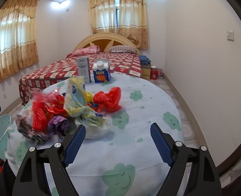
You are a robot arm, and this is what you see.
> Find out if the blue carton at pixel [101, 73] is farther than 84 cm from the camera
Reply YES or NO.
NO
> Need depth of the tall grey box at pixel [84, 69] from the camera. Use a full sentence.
The tall grey box at pixel [84, 69] has a depth from the camera of 42.9 cm.
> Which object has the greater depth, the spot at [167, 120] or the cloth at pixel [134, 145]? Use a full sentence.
Comparing how far the spot at [167, 120] and the cloth at pixel [134, 145] are from the camera, the farther is the spot at [167, 120].
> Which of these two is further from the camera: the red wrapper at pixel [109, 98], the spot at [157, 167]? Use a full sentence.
Of the two, the red wrapper at pixel [109, 98] and the spot at [157, 167], the farther is the red wrapper at pixel [109, 98].
